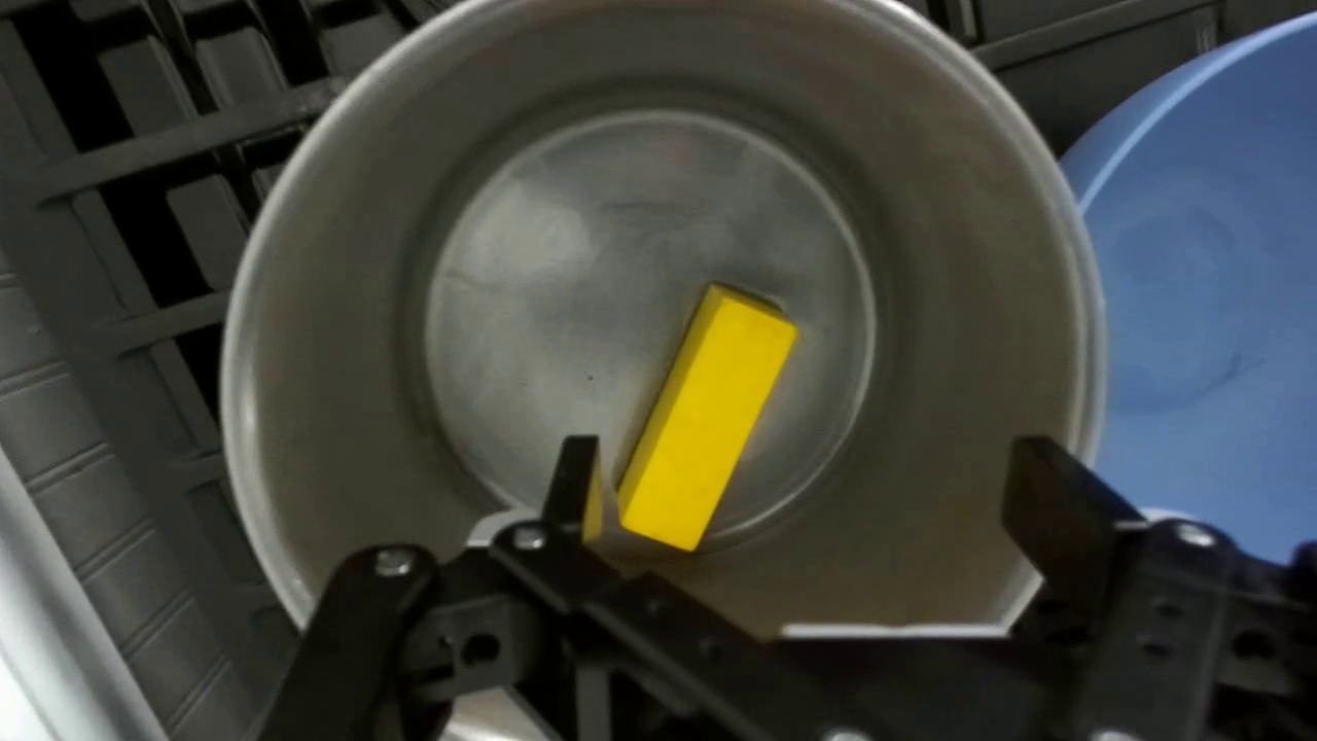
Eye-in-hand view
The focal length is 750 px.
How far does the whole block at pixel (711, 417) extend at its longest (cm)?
8.4 cm
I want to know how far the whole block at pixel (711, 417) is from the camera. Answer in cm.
23.3 cm
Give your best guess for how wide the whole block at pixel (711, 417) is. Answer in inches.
1.2 in
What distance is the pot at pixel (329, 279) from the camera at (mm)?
179 mm
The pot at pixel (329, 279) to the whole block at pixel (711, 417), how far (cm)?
11.4 cm
